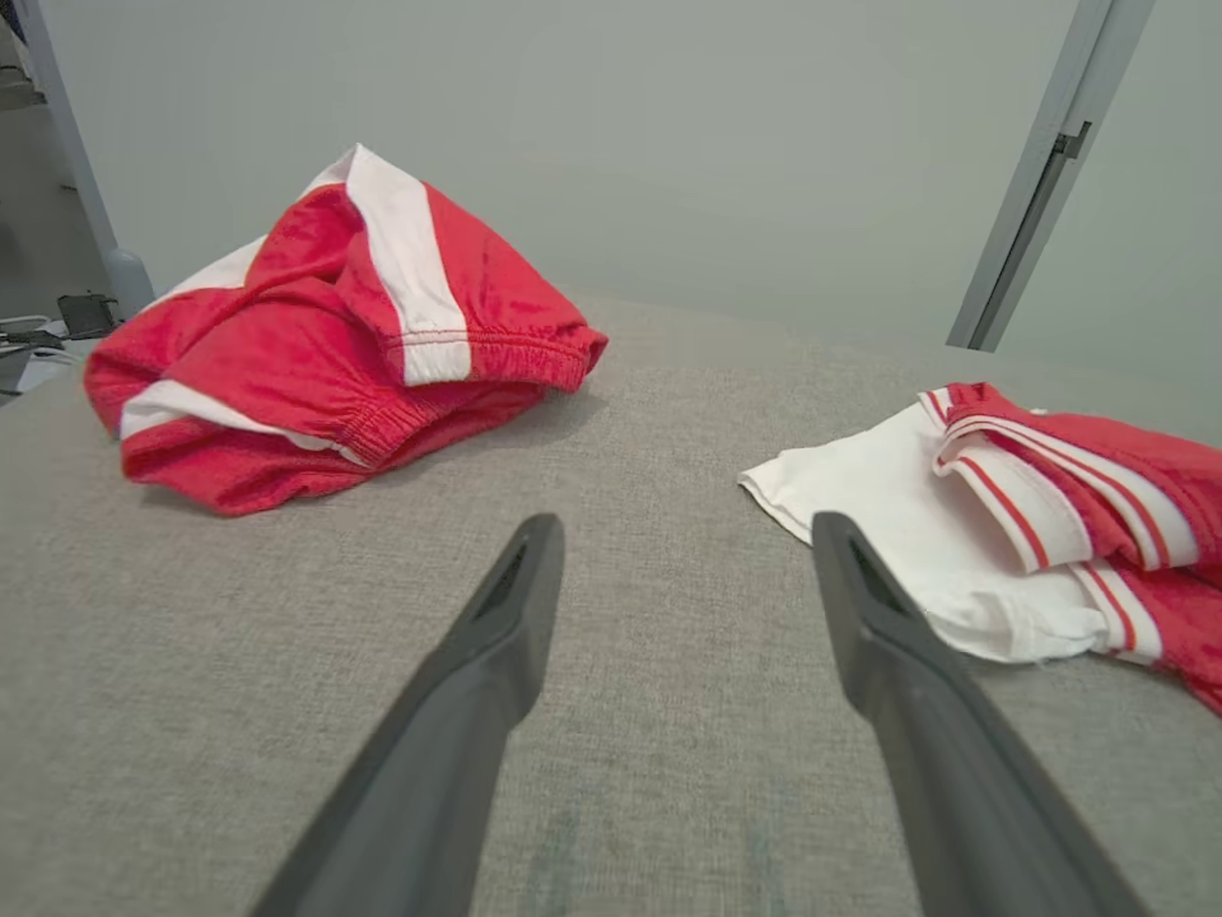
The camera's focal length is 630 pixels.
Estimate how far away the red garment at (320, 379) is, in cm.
23.3
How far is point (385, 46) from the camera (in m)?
0.56
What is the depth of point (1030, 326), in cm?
71.0
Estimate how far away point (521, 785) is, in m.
0.15
